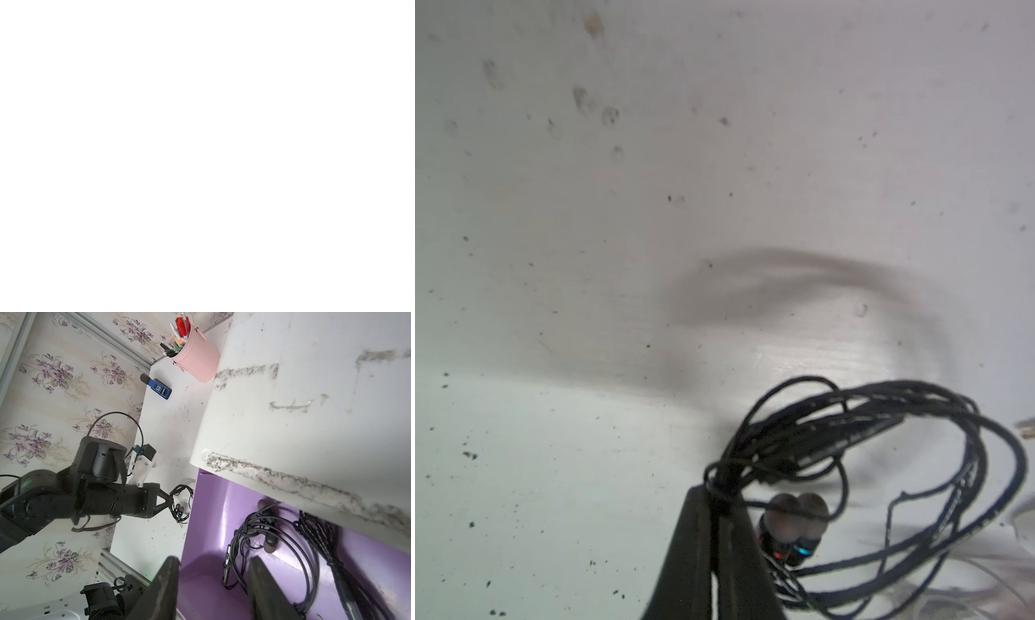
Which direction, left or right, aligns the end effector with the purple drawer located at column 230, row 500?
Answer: right
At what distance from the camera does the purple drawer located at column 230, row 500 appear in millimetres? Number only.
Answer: 222
